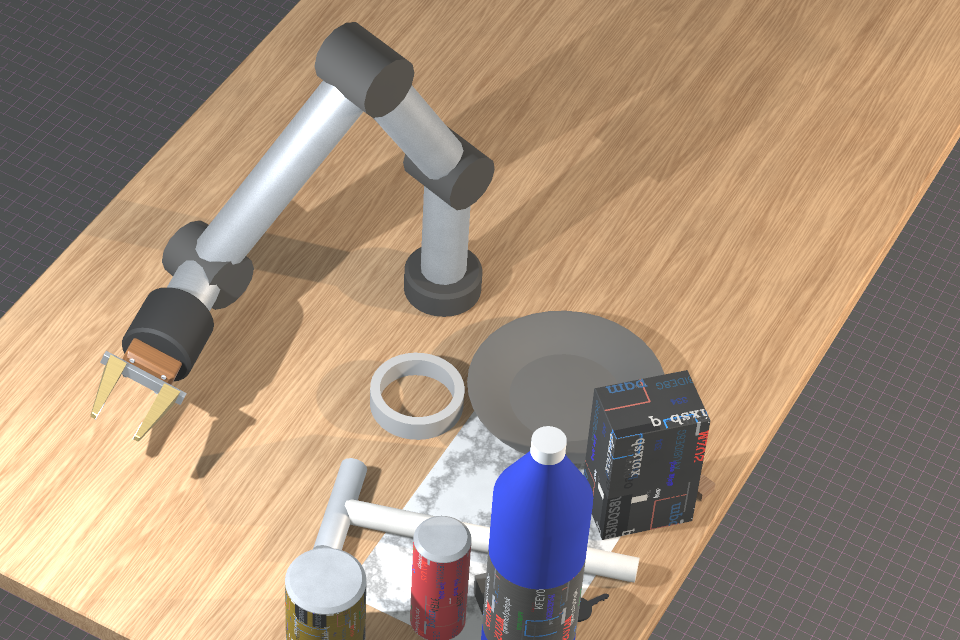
Question: Checking: how far is the block seen at <705, 487> from my camera right now? I need it in m. Number only.
Answer: 2.48

Question: Let me know the depth of the plate seen at <552, 375>. I need it in m. Number only.
Answer: 2.57

Question: Can you estimate how far the plate seen at <552, 375> is from the can seen at <325, 596>? I need it in m. Number only.
Answer: 0.44

Question: The box seen at <645, 453> to the block seen at <705, 487>, how far? I need it in m. Number only.
Answer: 0.15

Question: Give an estimate of the distance between the spot at pixel <136, 154> and the spot at pixel <398, 552>. I need it in m. Number only.
Answer: 1.63

Question: Depth check: is the spot at pixel <341, 51> in front of the spot at pixel <947, 486> from the camera's point of view? True or false?
Answer: True

Question: Depth estimate for the can seen at <325, 596>, please. I need it in m. Number only.
Answer: 2.25

